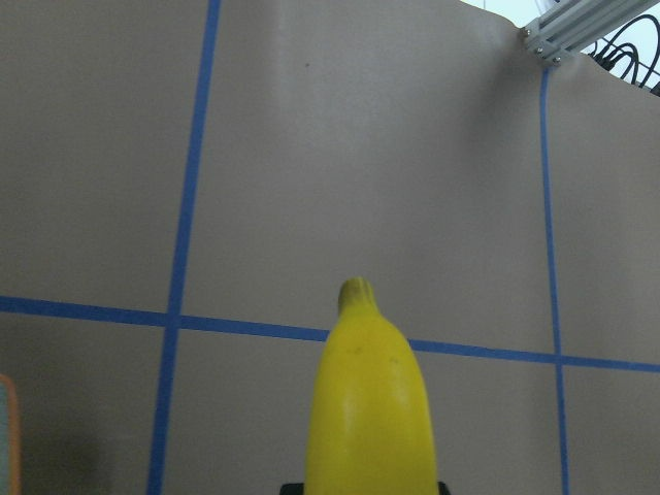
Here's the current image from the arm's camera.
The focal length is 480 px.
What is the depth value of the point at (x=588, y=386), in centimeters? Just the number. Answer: 51.4
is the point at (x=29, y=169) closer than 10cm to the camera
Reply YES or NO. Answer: NO
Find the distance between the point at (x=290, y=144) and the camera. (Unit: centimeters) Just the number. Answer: 43.1
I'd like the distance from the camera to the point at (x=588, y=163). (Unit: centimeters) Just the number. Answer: 58.9
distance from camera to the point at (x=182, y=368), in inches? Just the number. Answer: 14.0
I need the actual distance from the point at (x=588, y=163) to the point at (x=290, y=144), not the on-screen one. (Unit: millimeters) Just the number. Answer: 388
